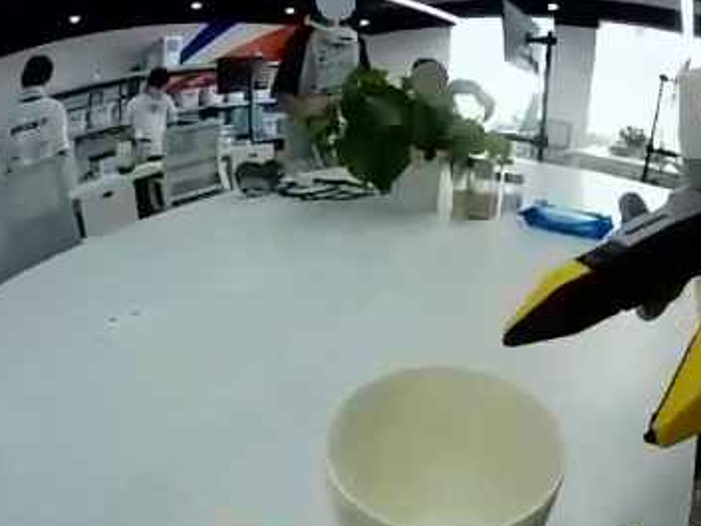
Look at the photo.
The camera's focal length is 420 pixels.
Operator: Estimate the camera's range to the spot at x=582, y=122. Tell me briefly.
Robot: Close to 184.6 in.
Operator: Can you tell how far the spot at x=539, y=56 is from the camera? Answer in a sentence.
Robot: It's 81.2 in away.
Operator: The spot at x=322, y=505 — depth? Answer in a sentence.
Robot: The spot at x=322, y=505 sits about 8.8 in away.
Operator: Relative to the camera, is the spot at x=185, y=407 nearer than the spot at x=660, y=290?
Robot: no
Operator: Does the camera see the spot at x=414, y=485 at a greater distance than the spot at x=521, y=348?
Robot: no
